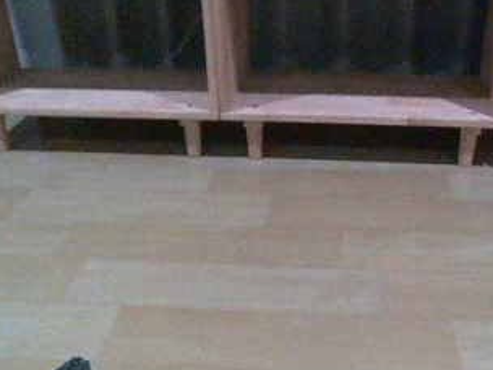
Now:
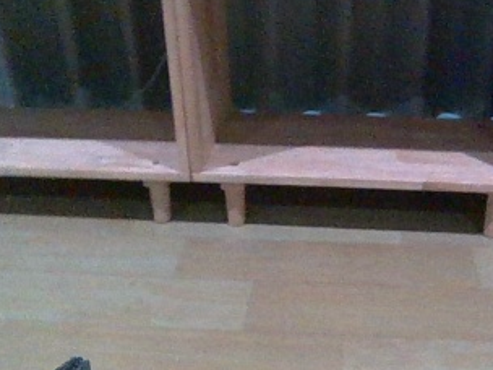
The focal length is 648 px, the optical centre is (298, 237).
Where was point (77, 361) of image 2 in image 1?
on the gripper
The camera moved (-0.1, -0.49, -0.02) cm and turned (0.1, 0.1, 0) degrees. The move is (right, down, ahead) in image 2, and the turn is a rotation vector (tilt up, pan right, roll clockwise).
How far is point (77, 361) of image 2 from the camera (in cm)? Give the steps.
In image 1: it moves with the camera, so can't triangulate
Depth by eye ~ 10.3 cm
